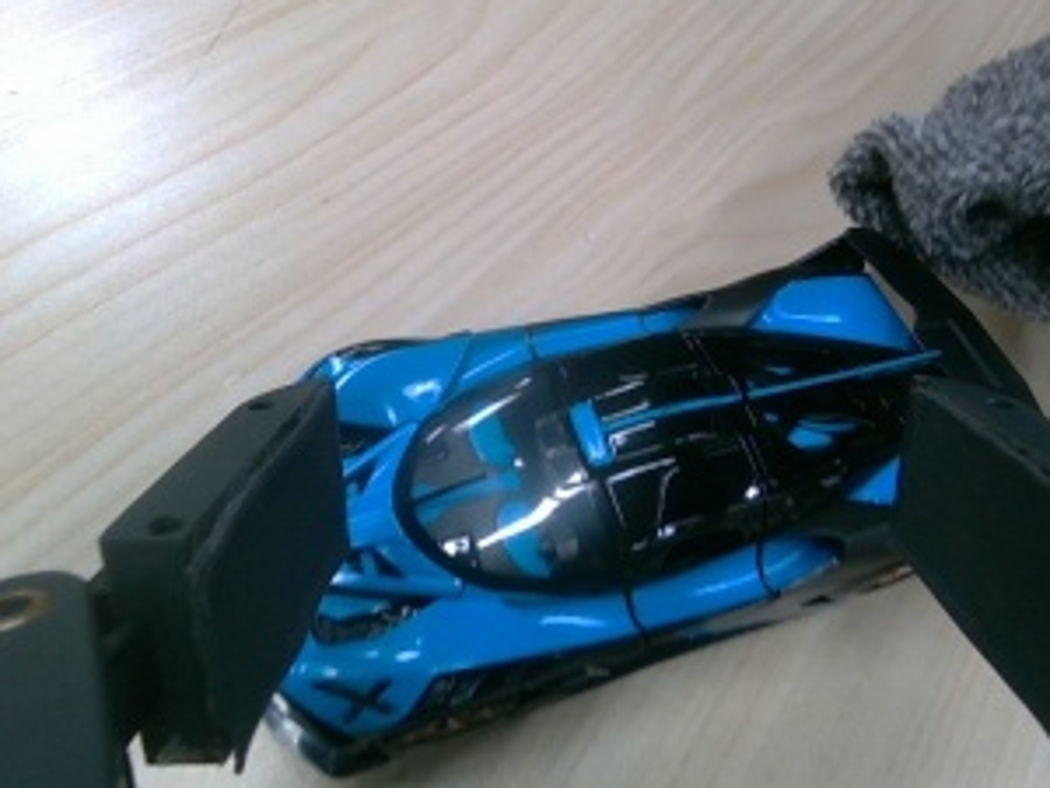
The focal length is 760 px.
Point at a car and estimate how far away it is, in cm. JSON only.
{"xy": [624, 471], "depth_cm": 12.9}
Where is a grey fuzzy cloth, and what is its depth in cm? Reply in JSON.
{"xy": [1037, 187], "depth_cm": 14.2}
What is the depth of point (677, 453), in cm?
13.0
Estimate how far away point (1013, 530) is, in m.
0.071
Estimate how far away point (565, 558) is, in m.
0.123
